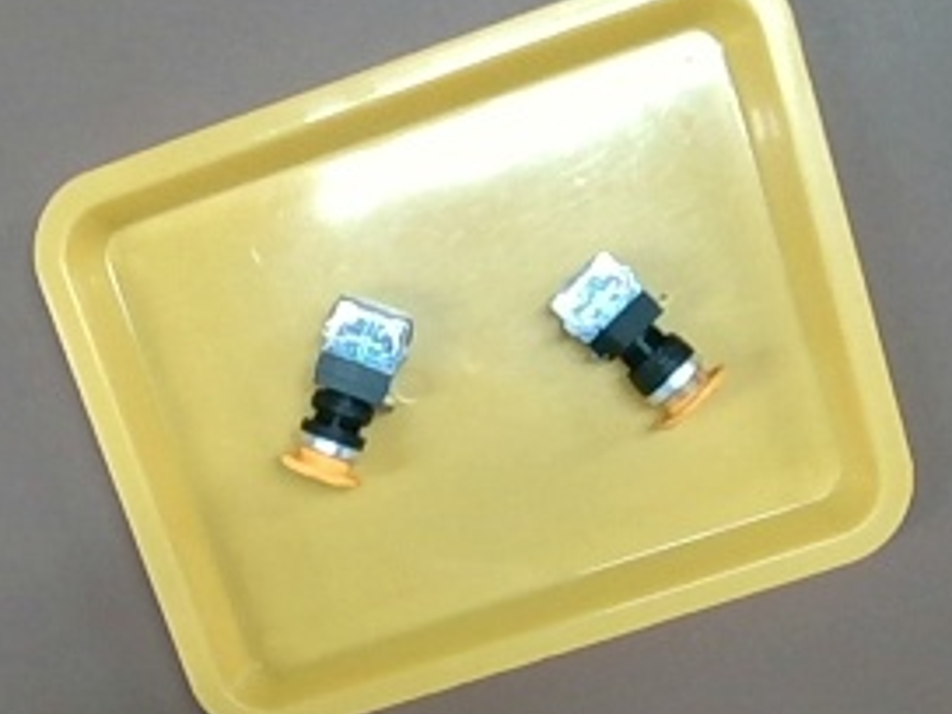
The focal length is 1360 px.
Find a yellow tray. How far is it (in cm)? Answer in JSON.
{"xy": [635, 120], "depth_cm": 58.5}
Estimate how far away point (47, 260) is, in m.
0.583
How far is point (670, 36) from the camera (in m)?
0.576
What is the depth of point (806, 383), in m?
0.603
